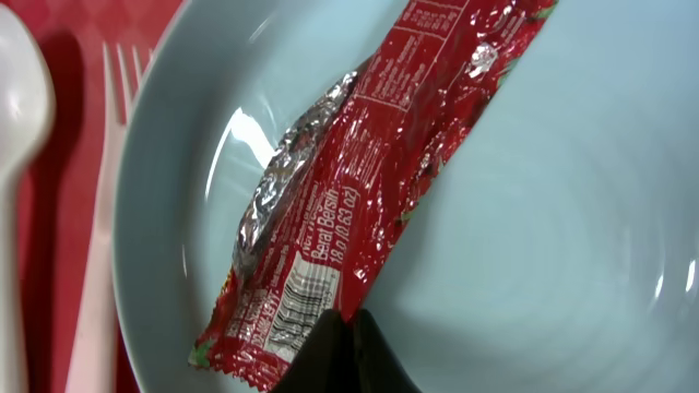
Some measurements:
1. Measure the straight-line distance from point 330,55 to point 653,225. [mm]
92
2. What distance is there between point 650,310 and point 531,342 in mm?
28
3. From where this photo was taken, how far away is point 288,52 in mm?
100
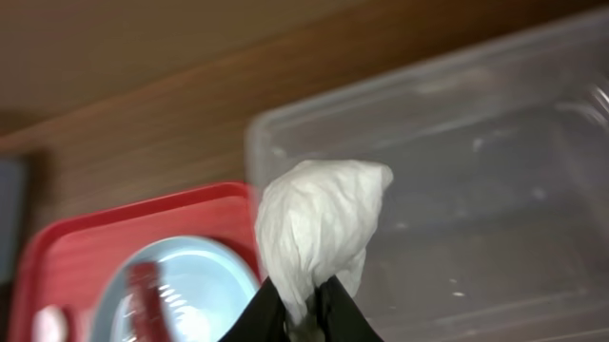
4. Measure the straight-line distance from point 251,80 to point 41,328. [mm]
352
5. What distance is there between point 357,72 and point 159,136 in mm?
249
6. From where this photo was taken, how far away is point 251,80 in mm?
375
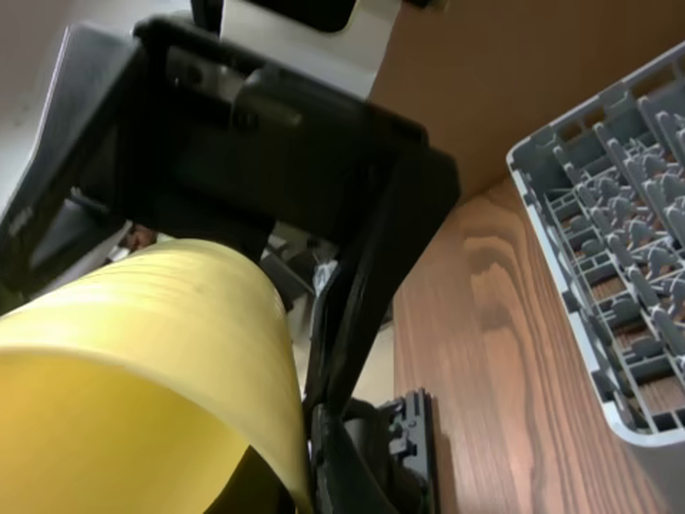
7. Measure the straight-line distance from point 531,74 to point 264,474. [mm]
830
8. What distance is there between point 651,76 and point 602,260 in mm?
250
9. From where this photo was taken, how far away is point 264,474 in mm?
64
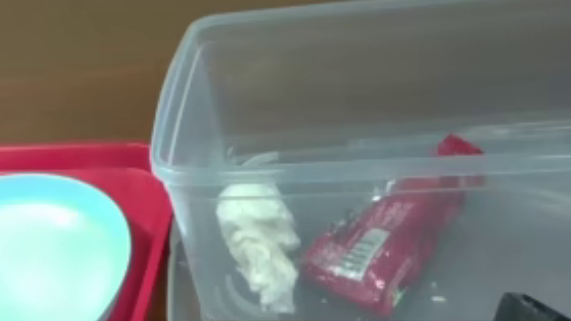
10. Measure the straight-line distance from point 318,250 to point 379,115. [mm]
180
11. What distance is there between point 76,33 and point 350,305 in mm?
405
12. From where this photo was taken, how far away is point 379,115 in mm?
461
